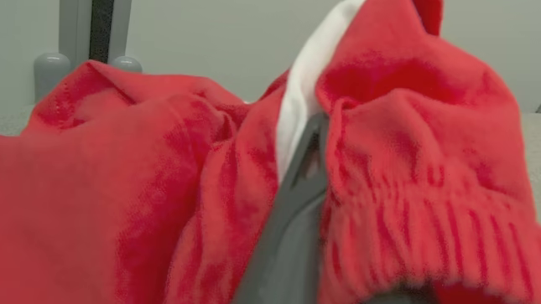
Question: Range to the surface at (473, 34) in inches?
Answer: 29.5 inches

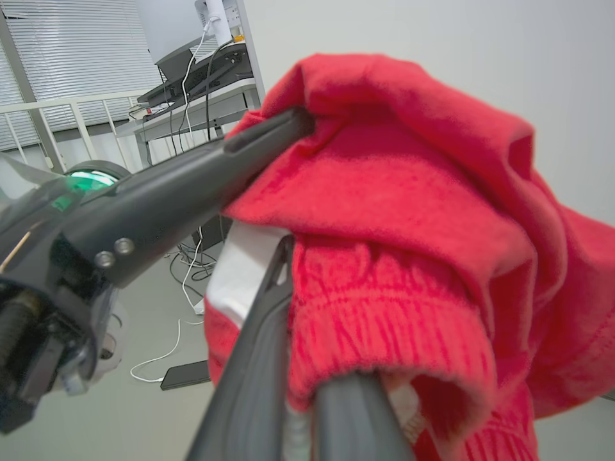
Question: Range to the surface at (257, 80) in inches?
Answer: 31.6 inches

